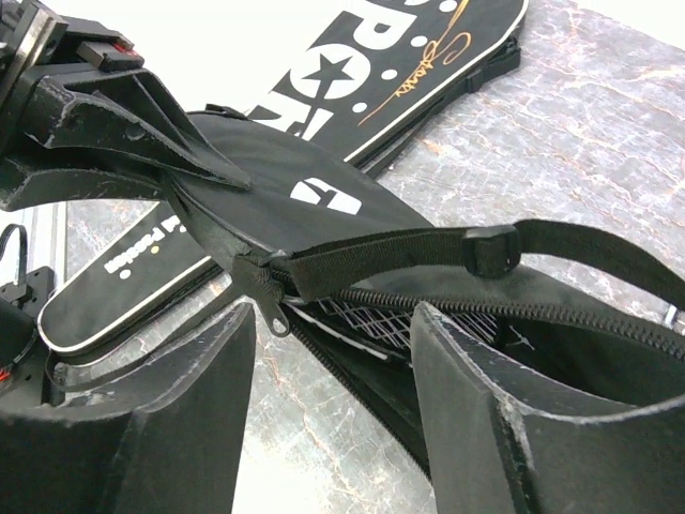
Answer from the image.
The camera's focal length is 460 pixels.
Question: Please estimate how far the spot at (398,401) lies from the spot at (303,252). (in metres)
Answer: Estimated: 0.066 m.

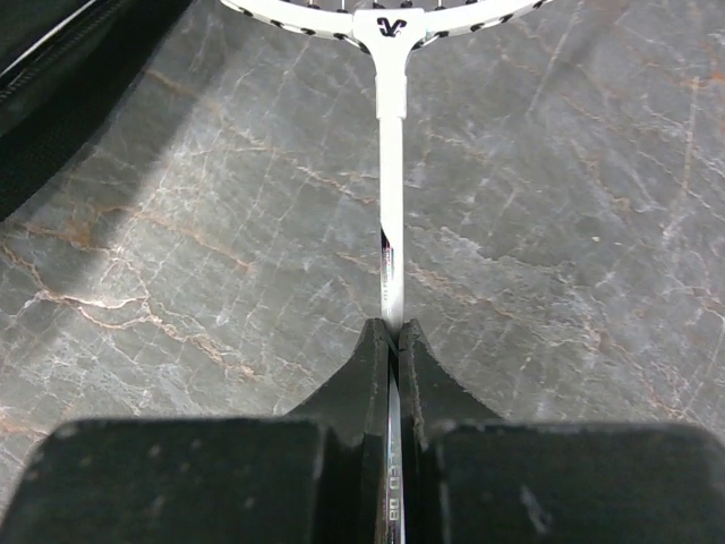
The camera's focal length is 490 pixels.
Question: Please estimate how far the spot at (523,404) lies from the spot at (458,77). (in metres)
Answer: Estimated: 0.155 m.

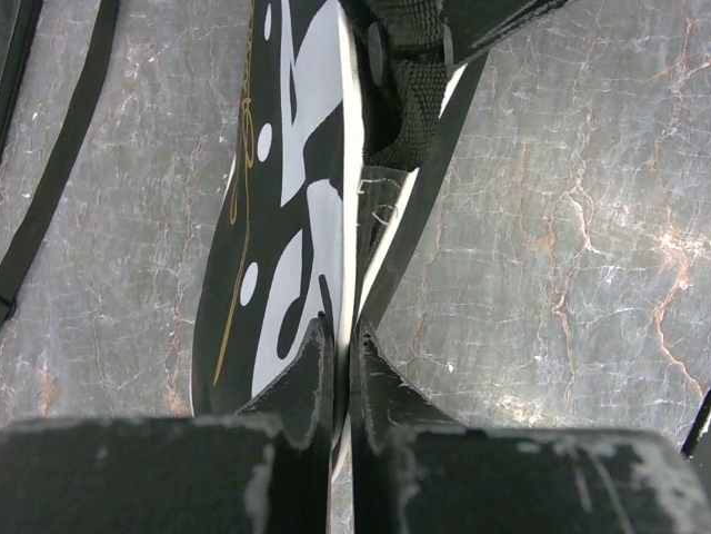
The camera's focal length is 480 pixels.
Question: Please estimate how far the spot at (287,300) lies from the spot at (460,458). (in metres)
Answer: Estimated: 0.142 m.

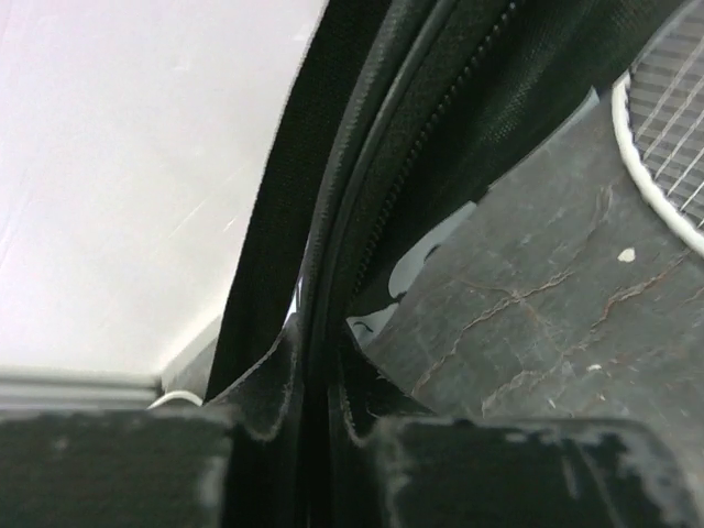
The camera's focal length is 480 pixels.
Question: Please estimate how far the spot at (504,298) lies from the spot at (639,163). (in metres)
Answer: Estimated: 0.094 m.

